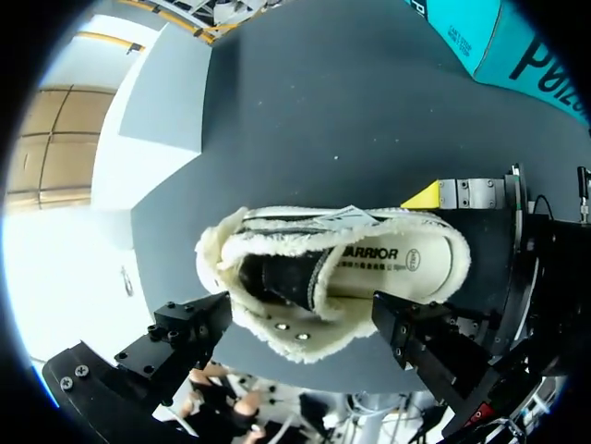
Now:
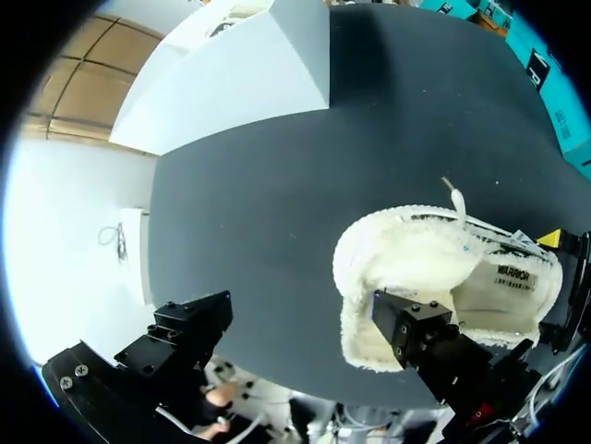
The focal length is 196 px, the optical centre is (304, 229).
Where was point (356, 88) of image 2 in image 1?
[217, 126]
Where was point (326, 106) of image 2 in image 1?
[200, 152]
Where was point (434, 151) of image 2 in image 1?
[266, 157]
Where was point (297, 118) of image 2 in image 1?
[189, 166]
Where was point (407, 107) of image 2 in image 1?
[247, 126]
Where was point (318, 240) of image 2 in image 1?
hidden
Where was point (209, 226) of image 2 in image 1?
[164, 254]
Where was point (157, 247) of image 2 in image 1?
[144, 277]
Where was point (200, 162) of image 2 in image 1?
[151, 210]
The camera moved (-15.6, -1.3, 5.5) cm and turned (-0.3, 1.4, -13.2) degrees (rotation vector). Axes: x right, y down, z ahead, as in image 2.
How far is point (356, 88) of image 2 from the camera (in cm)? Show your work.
Match in image 1: (217, 126)
Lens distortion: too large to triangulate
Depth by eye: about 17.9 cm
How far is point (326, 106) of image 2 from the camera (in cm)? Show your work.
Match in image 1: (200, 152)
Lens distortion: too large to triangulate
Depth by eye: about 18.9 cm
